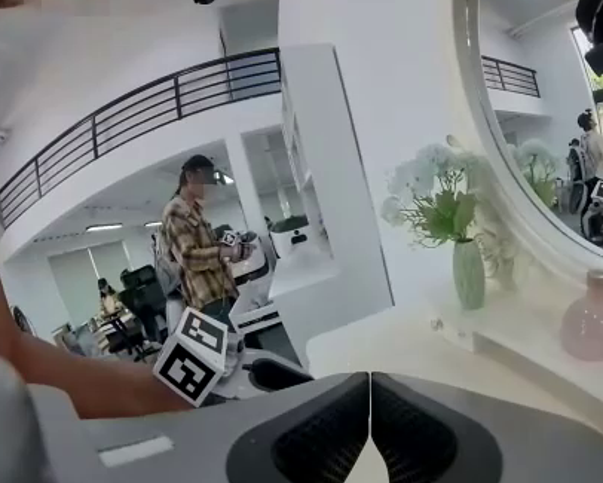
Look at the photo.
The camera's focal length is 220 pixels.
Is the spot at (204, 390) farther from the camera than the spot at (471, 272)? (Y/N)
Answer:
N
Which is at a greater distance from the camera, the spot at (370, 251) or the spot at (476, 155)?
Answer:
The spot at (370, 251)
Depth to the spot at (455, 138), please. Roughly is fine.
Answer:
0.33 m
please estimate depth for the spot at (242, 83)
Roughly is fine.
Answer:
3.08 m
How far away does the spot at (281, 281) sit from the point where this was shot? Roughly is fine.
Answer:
1.22 m
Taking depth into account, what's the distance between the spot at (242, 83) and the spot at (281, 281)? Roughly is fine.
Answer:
3.24 m
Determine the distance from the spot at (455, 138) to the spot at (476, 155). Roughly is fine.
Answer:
0.06 m
